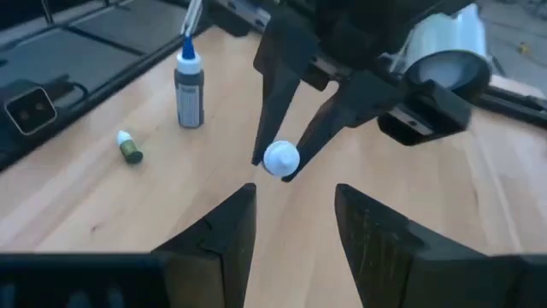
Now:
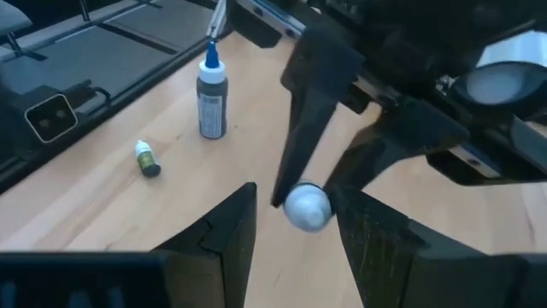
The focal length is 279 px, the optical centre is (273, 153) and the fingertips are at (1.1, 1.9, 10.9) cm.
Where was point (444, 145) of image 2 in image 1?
[384, 107]
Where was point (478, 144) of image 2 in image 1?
[411, 106]
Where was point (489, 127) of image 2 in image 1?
[420, 93]
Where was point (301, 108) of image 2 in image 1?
[271, 85]
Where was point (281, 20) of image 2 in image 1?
[251, 11]
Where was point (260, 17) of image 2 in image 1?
[233, 10]
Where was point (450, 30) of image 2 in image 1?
[380, 16]
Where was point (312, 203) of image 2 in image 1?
[284, 151]
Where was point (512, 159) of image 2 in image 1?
[438, 117]
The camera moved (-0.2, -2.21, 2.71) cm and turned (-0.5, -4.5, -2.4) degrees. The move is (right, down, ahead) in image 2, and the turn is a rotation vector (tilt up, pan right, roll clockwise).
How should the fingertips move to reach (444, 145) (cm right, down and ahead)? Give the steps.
Same point in image 1: (384, 107)
Lens distortion: small
Without the rotation = (384, 107) rotated by (0.5, 4.5, 2.4) degrees = (412, 108)
Disparity in y = 108 - 145 = -37 px
Pixels from centre = 108 - 153 = -45 px
Depth = (focal length * move down - pixels from centre * move ahead) / disparity = (279 * (-2.21) - (-45) * 2.71) / (-37) = (-616.59 - (-121.95)) / (-37) = -494.64 / (-37) = 13.4 cm
Right of the camera = (x - centre x) * depth / focal length = (444 - 273) * 13.4 / 279 = 8.2 cm
Down from the camera = (y - centre y) * depth / focal length = (145 - 153) * 13.4 / 279 = -0.4 cm
Offset = (right, down, depth) - fingertips = (8.2, -0.4, 13.4) - (1.1, 1.9, 10.9) = (7.1, -2.3, 2.5) cm
Between the fingers? no
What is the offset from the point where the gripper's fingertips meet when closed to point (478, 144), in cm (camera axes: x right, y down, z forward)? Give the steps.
Same point in image 1: (411, 106)
Lens distortion: small
Without the rotation = (411, 106) rotated by (0.5, 4.5, 2.4) degrees = (442, 108)
Disparity in x = 442 - 478 = -36 px
Pixels from centre = 442 - 273 = 169 px
Depth = (focal length * move right - pixels from centre * move ahead) / disparity = (279 * (-0.2) - 169 * 2.71) / (-36) = (-55.8 - 457.99) / (-36) = -513.79 / (-36) = 14.3 cm
Right of the camera: about 10.7 cm
Down from the camera: about -0.5 cm
Offset = (right, down, depth) - fingertips = (10.7, -0.5, 14.3) - (1.1, 1.9, 10.9) = (9.6, -2.4, 3.4) cm
Between the fingers? no
